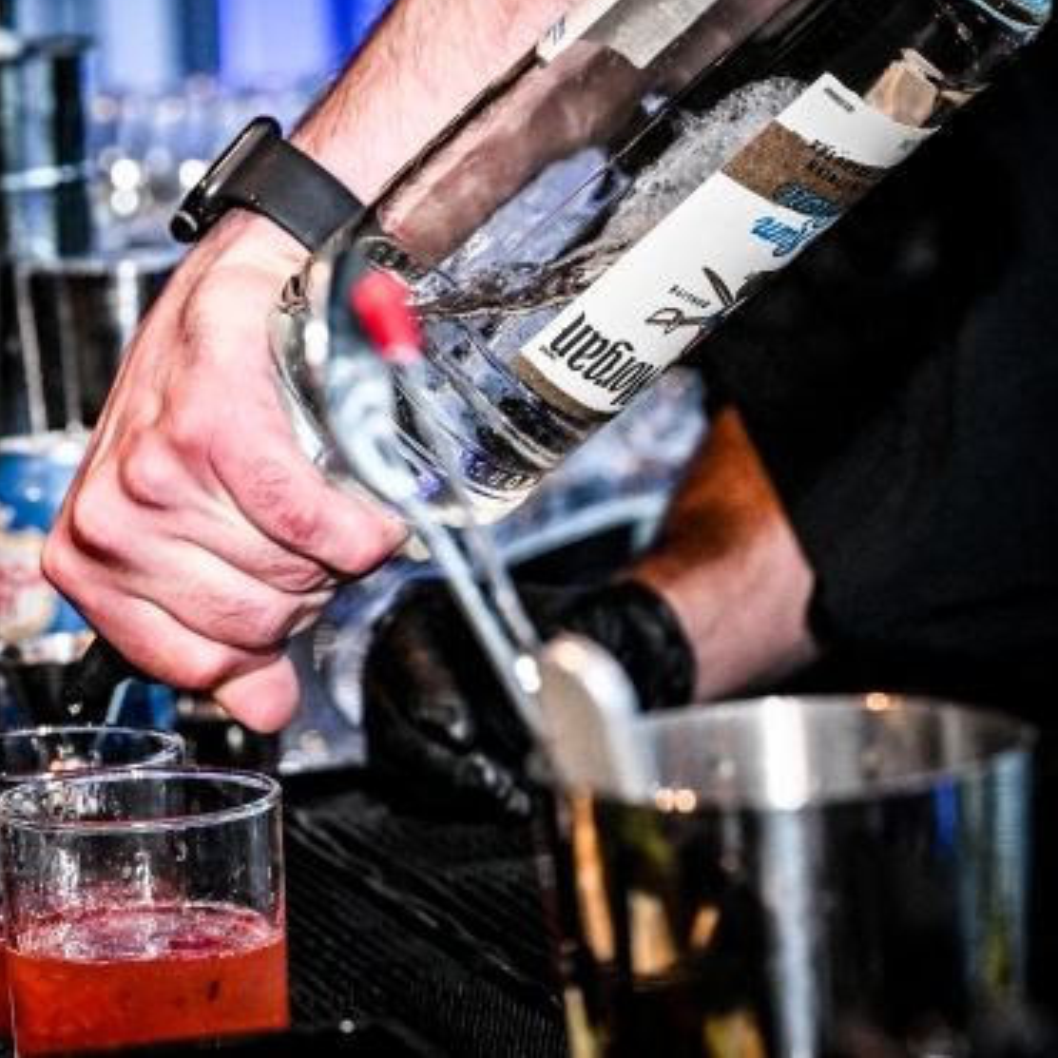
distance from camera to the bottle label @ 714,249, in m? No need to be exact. 0.96 m
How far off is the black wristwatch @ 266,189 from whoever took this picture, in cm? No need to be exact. 109 cm
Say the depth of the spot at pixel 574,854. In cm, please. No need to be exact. 74 cm
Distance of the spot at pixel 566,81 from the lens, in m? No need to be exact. 1.00 m
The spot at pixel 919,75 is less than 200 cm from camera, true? yes
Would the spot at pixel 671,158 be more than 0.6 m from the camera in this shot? yes
